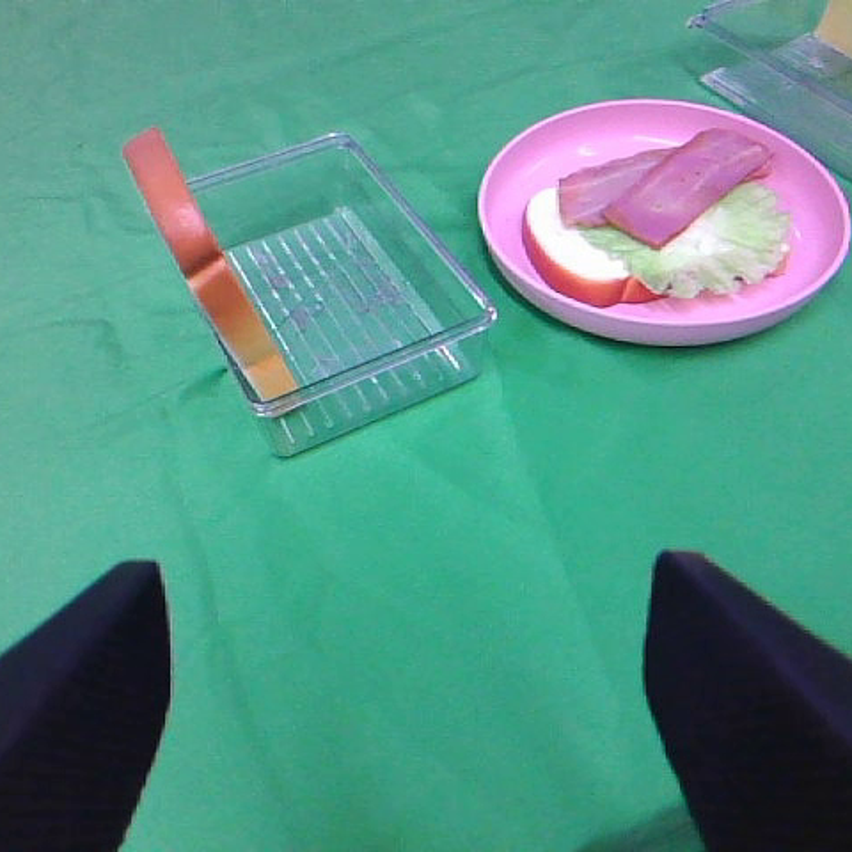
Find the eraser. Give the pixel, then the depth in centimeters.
no eraser visible

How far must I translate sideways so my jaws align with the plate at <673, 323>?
right by 14.5 cm

